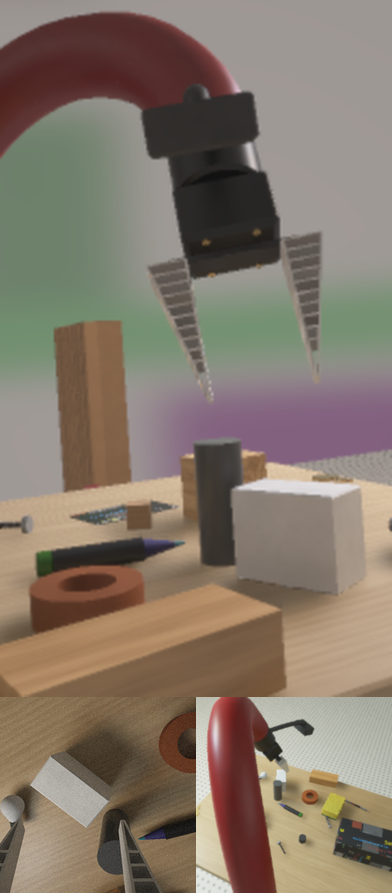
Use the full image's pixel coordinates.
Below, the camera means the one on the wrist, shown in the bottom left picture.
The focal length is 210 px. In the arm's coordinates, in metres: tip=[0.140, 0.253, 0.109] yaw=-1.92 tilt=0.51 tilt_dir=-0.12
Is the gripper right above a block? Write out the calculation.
Block: pixel (72, 788)
Going straight down, the gripper lands at: (84, 799)
Gap right in the picture ≈ -0.011 m
Gap up in the picture ≈ 0.010 m
Picture right, in the arm's axes = (cos(yaw), sin(yaw)) = (cos(-1.92), sin(-1.92)) = (-0.342, -0.940)
Picture up, in the arm's axes = (-sin(yaw), cos(yaw)) = (0.940, -0.342)
Move = gap right × picture right + gap up × picture up = -0.011 × (-0.342, -0.940) + 0.010 × (0.940, -0.342) = (0.013, 0.007) m
Target = tip + move = (0.140, 0.253) + (0.013, 0.007) = (0.153, 0.260) m
Distance to move = √(0.013² + 0.007²) = 0.015 m
Lined up (within 0.02 m)? 0.015 < 0.02, so yes
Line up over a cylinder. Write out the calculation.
Cylinder: pixel (111, 842)
Going straight down, the gripper lands at: (84, 799)
Gap right in the picture ≈ 0.026 m
Gap up in the picture ≈ -0.029 m
Picture right, in the arm's axes = (cos(yaw), sin(yaw)) = (cos(-1.92), sin(-1.92)) = (-0.342, -0.940)
Picture up, in the arm's axes = (-sin(yaw), cos(yaw)) = (0.940, -0.342)
Move = gap right × picture right + gap up × picture up = 0.026 × (-0.342, -0.940) + (-0.029) × (0.940, -0.342) = (-0.036, -0.015) m
Target = tip + move = (0.140, 0.253) + (-0.036, -0.015) = (0.104, 0.238) m
Distance to move = √((-0.036)² + (-0.015)²) = 0.039 m
Lined up to begin with (within 0.02 m)? 0.039 ≥ 0.02, so no
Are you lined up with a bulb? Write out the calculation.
Bulb: pixel (12, 808)
Going straight down, the gripper lands at: (84, 799)
Gap right in the picture ≈ -0.087 m
Gap up in the picture ≈ -0.025 m
Picture right, in the arm's axes = (cos(yaw), sin(yaw)) = (cos(-1.92), sin(-1.92)) = (-0.342, -0.940)
Picture up, in the arm's axes = (-sin(yaw), cos(yaw)) = (0.940, -0.342)
Move = gap right × picture right + gap up × picture up = -0.087 × (-0.342, -0.940) + (-0.025) × (0.940, -0.342) = (0.006, 0.090) m
Target = tip + move = (0.140, 0.253) + (0.006, 0.090) = (0.146, 0.343) m
Distance to move = √(0.006² + 0.090²) = 0.090 m
Lined up (within 0.02 m)? 0.090 ≥ 0.02, so no
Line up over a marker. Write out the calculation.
Marker: pixel (190, 825)
Going straight down, the gripper lands at: (84, 799)
Gap right in the picture ≈ 0.112 m
Gap up in the picture ≈ -0.037 m
Picture right, in the arm's axes = (cos(yaw), sin(yaw)) = (cos(-1.92), sin(-1.92)) = (-0.342, -0.940)
Picture up, in the arm's axes = (-sin(yaw), cos(yaw)) = (0.940, -0.342)
Move = gap right × picture right + gap up × picture up = 0.112 × (-0.342, -0.940) + (-0.037) × (0.940, -0.342) = (-0.073, -0.093) m
Target = tip + move = (0.140, 0.253) + (-0.073, -0.093) = (0.067, 0.160) m
Distance to move = √((-0.073)² + (-0.093)²) = 0.118 m
Lined up to begin with (within 0.02 m)? 0.118 ≥ 0.02, so no
